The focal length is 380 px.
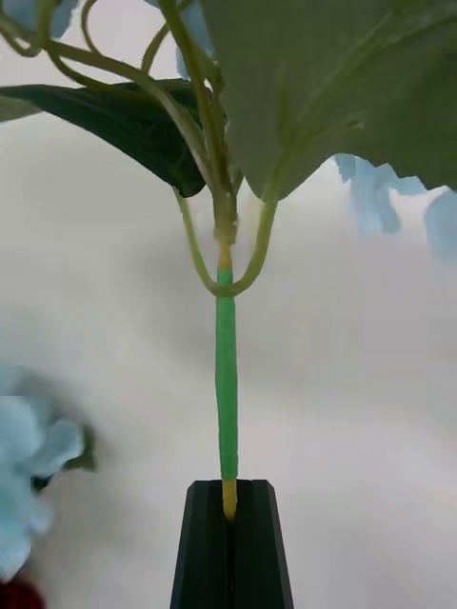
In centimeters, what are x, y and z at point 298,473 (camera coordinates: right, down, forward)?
(4.1, 9.2, 20.5)

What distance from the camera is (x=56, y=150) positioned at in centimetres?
23.0

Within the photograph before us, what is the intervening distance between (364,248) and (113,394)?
6.49 inches

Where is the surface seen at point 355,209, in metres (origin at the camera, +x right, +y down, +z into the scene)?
(0.073, -0.053, 0.205)

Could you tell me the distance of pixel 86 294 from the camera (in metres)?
0.22

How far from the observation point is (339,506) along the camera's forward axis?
0.661 ft

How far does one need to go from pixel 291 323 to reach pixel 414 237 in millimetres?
80

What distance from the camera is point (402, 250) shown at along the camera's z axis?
0.660ft

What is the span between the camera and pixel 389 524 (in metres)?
0.20

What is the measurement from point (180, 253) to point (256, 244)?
4.4 centimetres

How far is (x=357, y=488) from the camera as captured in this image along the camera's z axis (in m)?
0.20

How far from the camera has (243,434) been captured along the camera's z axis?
20.9 cm

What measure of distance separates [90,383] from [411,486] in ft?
0.61

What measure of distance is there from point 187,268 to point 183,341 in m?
0.04

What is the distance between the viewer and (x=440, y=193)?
0.20m

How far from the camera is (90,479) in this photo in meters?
0.22

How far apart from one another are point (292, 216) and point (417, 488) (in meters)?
0.16

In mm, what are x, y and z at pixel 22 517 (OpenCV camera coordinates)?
(-86, 90, 158)
